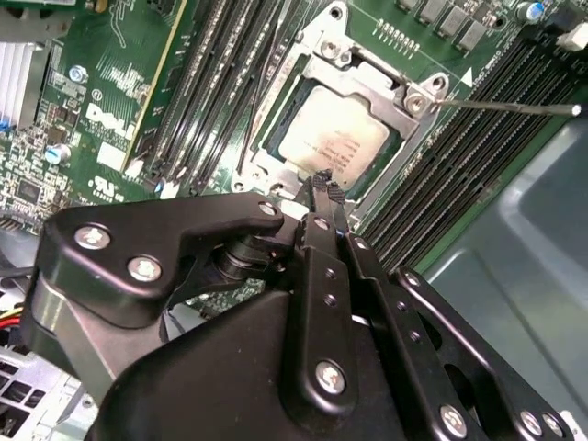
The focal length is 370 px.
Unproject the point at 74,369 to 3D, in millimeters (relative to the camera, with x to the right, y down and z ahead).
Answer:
(-45, 31, 74)

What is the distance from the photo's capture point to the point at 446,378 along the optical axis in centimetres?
7.9

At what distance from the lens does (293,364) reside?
0.066 meters

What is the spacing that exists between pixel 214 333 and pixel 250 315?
11 millimetres

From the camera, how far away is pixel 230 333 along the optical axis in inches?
2.81

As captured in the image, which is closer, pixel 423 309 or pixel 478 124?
pixel 423 309

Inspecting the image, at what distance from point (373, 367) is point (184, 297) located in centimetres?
5.3

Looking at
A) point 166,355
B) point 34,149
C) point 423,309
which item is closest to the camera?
point 166,355

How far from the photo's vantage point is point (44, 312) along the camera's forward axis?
0.071 meters

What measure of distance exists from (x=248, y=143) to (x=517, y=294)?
0.454 feet

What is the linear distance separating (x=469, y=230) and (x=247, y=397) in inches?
6.80

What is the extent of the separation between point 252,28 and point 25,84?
0.109 metres

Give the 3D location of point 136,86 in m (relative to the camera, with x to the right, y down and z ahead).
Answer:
(-0.075, -0.063, 0.174)

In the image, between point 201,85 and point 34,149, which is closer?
point 201,85

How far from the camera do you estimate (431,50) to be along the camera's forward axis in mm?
159

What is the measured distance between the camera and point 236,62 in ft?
0.540

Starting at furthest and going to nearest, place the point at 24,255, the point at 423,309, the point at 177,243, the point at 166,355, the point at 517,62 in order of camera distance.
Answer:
the point at 24,255
the point at 517,62
the point at 423,309
the point at 177,243
the point at 166,355

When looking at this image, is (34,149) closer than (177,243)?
No

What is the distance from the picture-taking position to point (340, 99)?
0.542 ft

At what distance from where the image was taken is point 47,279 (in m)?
0.069

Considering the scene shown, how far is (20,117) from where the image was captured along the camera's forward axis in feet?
0.571

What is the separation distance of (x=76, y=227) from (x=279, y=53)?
12.5 cm

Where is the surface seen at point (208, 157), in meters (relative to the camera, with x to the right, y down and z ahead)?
(-0.043, -0.031, 0.186)
